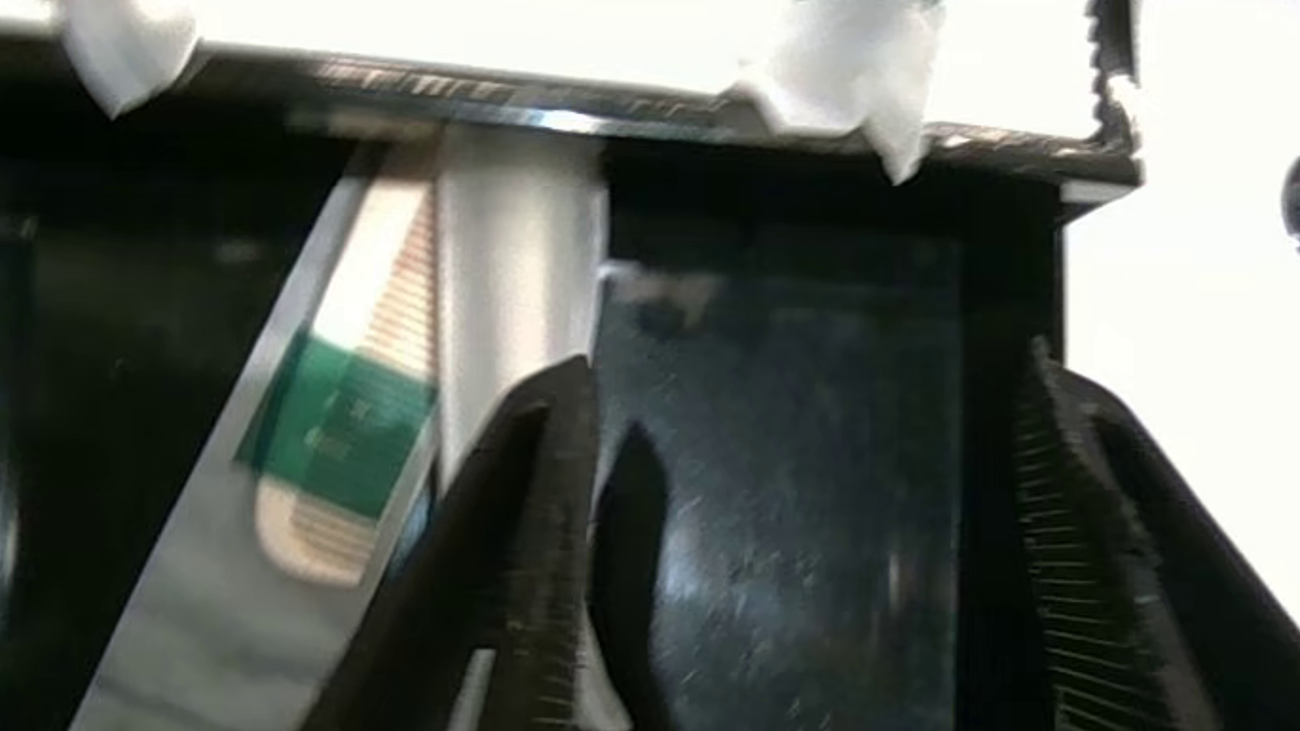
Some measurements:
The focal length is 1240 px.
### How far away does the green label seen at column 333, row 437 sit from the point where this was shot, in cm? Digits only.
22.7

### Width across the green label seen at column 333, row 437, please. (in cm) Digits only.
2.8

